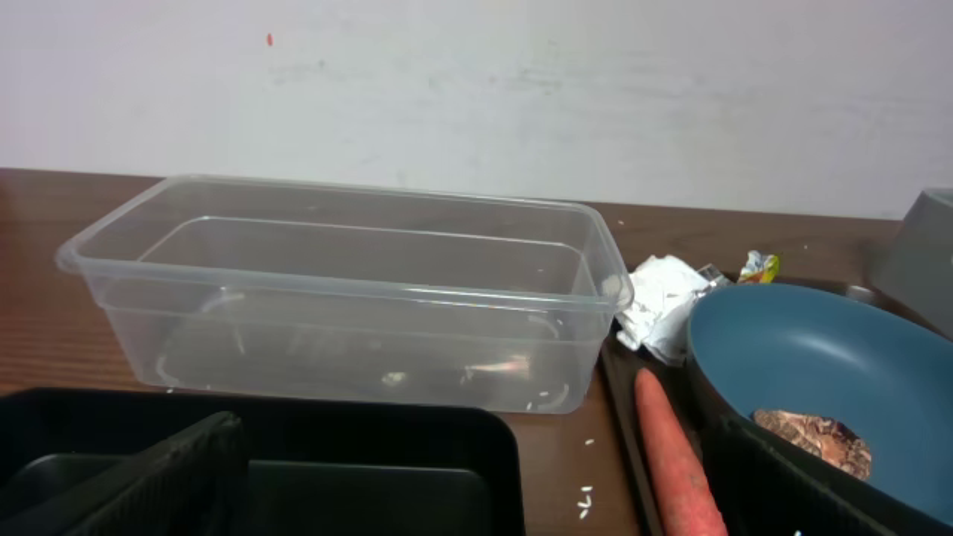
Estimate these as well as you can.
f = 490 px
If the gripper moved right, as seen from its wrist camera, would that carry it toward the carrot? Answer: yes
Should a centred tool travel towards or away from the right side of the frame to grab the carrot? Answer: towards
